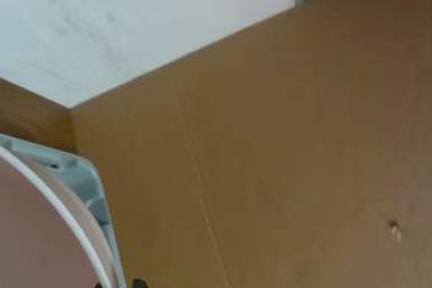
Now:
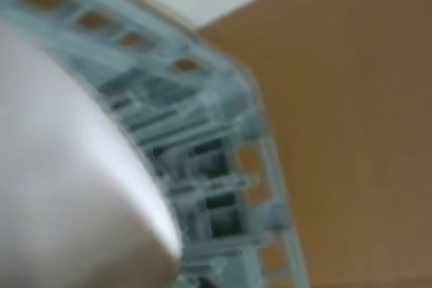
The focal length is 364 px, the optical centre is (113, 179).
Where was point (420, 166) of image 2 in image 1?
[256, 245]
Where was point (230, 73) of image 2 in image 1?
[75, 162]
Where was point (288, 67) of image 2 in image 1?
[148, 149]
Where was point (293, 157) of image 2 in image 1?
[154, 235]
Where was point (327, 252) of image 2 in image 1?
out of view
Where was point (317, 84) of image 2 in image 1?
[172, 166]
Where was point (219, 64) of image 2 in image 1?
[56, 156]
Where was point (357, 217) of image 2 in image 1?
out of view
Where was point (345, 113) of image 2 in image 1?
[196, 194]
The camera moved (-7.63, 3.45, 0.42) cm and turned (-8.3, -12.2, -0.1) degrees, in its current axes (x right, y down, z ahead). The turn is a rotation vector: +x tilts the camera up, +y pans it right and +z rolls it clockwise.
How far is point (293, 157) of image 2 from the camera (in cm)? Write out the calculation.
Match in image 1: (154, 235)
Lens distortion: small
With the camera's turn undone = (154, 235) rotated by (8.3, 12.2, 0.1) degrees = (235, 183)
Parallax in x = 235 - 293 = -58 px
Pixels from centre = 235 - 113 = 122 px
Depth = (focal length * move right - pixels from centre * move ahead) / parallax = (364 * (-7.63) - 122 * 0.42) / (-58) = (-2777.32 - 51.24) / (-58) = -2828.56 / (-58) = 48.8 cm
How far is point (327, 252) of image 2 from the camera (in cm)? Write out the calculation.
Match in image 1: out of view, so can't triangulate
Depth ~ 46.1 cm
